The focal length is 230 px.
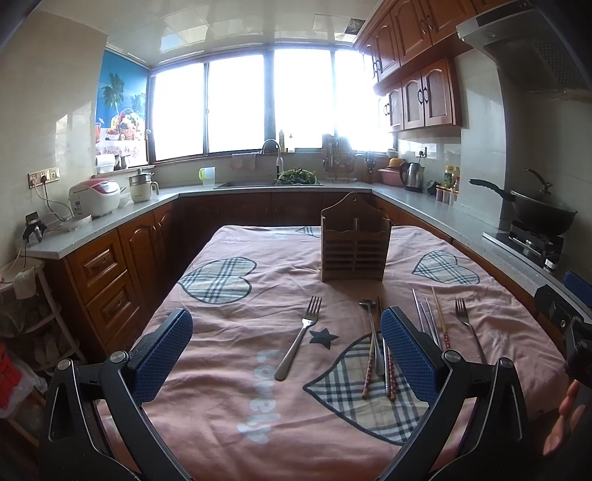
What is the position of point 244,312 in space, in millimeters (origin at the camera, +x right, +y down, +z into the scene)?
(-71, 121, 379)

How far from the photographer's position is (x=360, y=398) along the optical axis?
0.715ft

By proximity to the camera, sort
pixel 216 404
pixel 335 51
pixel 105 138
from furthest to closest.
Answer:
pixel 335 51 > pixel 105 138 > pixel 216 404

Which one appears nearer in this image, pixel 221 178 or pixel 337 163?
pixel 337 163

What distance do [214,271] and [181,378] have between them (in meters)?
0.305

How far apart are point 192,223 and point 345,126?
1.698m

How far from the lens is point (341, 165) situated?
1.807 m

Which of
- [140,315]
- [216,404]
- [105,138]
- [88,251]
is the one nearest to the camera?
[216,404]

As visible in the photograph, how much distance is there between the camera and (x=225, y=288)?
44.9 centimetres

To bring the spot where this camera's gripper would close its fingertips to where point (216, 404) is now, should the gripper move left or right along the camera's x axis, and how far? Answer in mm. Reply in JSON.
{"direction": "left", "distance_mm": 81}

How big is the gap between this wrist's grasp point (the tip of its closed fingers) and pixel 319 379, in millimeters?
189

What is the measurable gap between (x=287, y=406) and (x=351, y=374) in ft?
0.314

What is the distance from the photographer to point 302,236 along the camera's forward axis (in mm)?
745

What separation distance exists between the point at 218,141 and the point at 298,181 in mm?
1056

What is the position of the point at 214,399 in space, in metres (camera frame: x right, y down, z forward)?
(-0.084, 0.188, 0.218)

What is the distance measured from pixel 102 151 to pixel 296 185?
165.4cm

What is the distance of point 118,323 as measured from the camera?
0.863 m

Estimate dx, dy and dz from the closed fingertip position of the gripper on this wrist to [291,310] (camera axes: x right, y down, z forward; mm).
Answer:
(12, 83, 257)

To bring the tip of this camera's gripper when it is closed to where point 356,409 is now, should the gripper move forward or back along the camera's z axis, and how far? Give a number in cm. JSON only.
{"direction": "forward", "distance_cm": 7.2}

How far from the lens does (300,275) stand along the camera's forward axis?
508mm

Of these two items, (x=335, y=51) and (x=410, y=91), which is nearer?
(x=410, y=91)

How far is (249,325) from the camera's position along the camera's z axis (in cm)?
34.7

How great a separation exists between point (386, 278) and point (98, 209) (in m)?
1.349

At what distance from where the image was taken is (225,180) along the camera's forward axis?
2030 mm

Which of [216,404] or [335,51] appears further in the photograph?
[335,51]

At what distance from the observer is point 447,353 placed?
6.1cm

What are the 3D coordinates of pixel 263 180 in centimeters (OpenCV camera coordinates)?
(-19.2, -55.6, 199.5)
